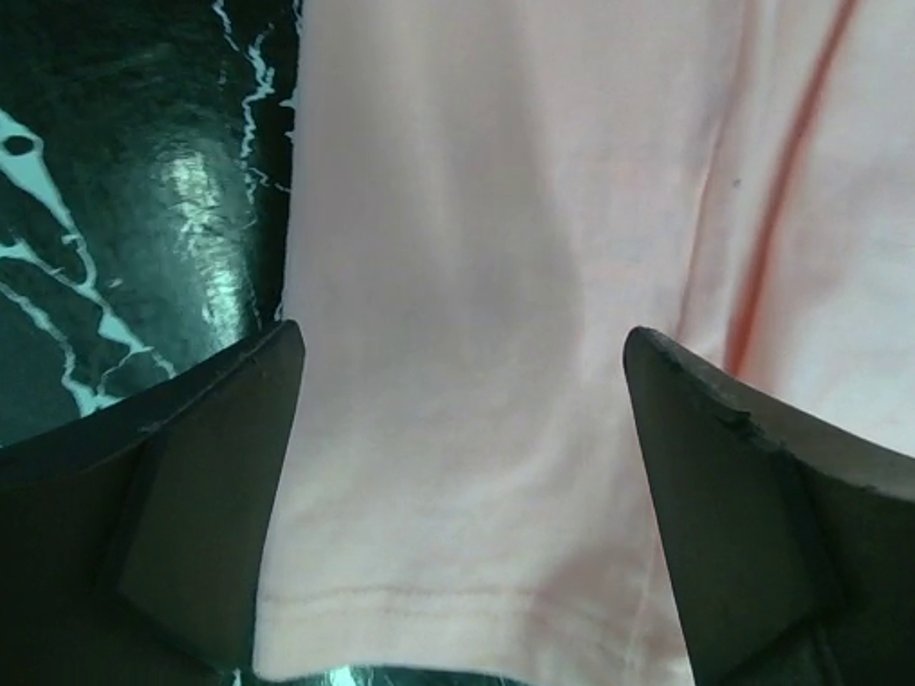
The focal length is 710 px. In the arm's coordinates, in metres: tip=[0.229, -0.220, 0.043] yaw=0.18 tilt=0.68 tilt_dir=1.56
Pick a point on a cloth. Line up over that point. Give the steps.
Cloth: pixel (699, 82)
Spot straight below the gripper: (443, 308)
Error right in the image ~ 0.064 m
Error up in the image ~ 0.059 m
Image right, in the arm's axes = (cos(yaw), sin(yaw)) = (cos(0.18), sin(0.18)) = (0.984, 0.179)
Image up, in the arm's axes = (-sin(yaw), cos(yaw)) = (-0.179, 0.984)
Move = error right * image right + error up * image up = 0.064 * (0.984, 0.179) + 0.059 * (-0.179, 0.984) = (0.052, 0.070) m
Target = tip + move = (0.229, -0.220) + (0.052, 0.070) = (0.281, -0.150) m
Length of the move = sqrt(0.052**2 + 0.070**2) = 0.087 m
Lined up already (within 0.02 m)? 0.087 >= 0.02, so no
